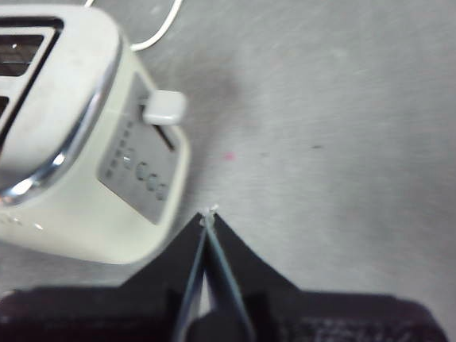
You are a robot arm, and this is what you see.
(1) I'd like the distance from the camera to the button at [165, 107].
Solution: 10.3 inches
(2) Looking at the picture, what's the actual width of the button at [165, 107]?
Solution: 1.2 inches
